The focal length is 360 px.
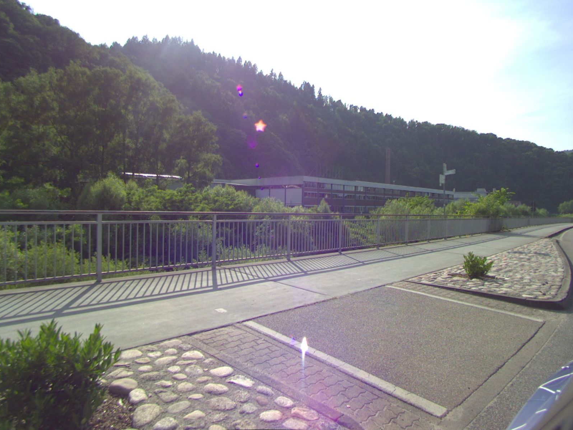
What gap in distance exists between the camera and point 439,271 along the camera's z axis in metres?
8.62

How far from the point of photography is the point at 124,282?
77.7ft

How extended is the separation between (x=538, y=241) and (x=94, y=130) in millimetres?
59694

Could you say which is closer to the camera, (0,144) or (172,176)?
(0,144)

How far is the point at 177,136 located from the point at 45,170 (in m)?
26.7

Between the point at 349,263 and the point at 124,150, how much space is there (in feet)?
234

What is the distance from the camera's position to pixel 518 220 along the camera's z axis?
34152 mm

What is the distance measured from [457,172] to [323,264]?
39.4ft

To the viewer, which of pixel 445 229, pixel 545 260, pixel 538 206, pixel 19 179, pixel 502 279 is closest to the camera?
pixel 502 279

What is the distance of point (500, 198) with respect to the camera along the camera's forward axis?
2862 cm

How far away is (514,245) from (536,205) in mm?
37282

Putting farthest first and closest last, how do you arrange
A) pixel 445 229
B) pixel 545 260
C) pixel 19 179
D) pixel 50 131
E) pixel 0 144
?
pixel 50 131
pixel 19 179
pixel 0 144
pixel 445 229
pixel 545 260

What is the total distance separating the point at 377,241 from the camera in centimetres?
1291

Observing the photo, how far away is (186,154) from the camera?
76689mm

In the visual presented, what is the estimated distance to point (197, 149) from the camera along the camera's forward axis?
76.6 metres

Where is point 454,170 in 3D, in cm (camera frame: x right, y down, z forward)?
(814, -211, 1780)

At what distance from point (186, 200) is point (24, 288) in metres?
18.7

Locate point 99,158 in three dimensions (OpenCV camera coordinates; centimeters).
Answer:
(-3199, -925, 5876)

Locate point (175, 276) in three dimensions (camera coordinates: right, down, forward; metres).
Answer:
(-8.27, 4.43, 26.05)

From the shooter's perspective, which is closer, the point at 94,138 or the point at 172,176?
the point at 94,138

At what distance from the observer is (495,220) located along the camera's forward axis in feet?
86.8

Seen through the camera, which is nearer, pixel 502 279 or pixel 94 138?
pixel 502 279

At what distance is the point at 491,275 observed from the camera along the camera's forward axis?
833 centimetres
